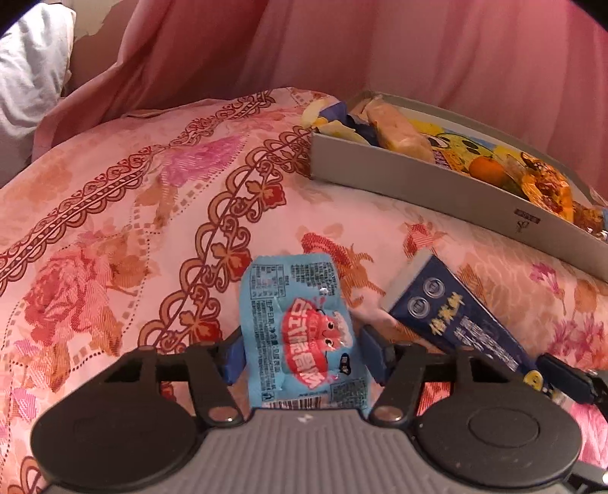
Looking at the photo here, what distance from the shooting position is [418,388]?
0.069m

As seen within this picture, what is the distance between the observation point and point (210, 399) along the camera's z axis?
65 mm

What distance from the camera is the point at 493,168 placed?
0.201 m

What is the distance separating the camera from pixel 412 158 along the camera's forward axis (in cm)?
16.7

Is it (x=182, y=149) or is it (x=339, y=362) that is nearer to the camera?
(x=339, y=362)

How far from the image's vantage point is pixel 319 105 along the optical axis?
0.181 meters

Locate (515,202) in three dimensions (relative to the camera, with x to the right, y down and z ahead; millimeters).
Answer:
(143, -42, 150)

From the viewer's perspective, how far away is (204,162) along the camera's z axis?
0.654ft

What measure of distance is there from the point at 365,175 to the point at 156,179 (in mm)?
175

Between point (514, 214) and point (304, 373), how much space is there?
0.568 feet

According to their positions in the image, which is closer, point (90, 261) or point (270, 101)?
point (90, 261)

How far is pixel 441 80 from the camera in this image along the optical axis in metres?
0.387

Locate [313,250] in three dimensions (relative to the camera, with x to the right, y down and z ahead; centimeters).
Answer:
(0.4, -0.7, 16.3)

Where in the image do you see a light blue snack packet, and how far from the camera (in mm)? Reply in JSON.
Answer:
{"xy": [300, 334], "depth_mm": 133}

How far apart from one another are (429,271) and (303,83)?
1.381ft

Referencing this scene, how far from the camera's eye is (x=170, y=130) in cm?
32.1

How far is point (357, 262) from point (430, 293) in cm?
4.7

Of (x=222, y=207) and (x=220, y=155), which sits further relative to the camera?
(x=220, y=155)
